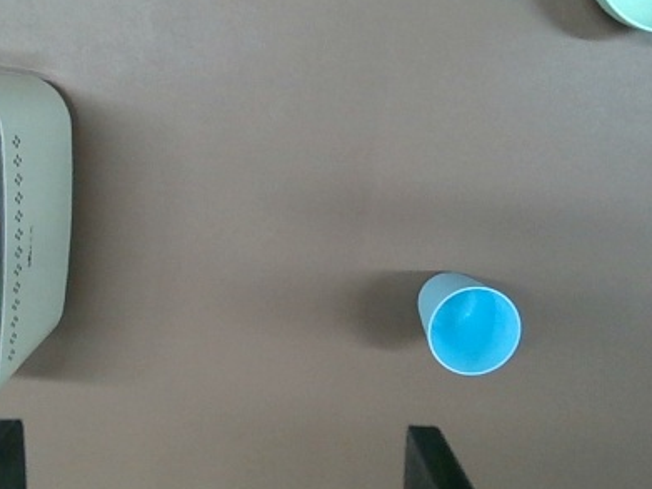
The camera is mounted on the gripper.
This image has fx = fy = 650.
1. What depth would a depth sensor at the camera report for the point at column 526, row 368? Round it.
Around 0.66 metres.
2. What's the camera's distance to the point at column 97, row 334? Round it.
About 0.62 metres from the camera.
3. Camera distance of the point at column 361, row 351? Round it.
Looks like 0.64 metres.
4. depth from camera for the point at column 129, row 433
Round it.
0.64 metres.
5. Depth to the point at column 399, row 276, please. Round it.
Maybe 0.63 metres.
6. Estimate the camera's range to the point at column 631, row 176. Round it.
Roughly 0.62 metres from the viewpoint.
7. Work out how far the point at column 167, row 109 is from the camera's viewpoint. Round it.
Roughly 0.57 metres.
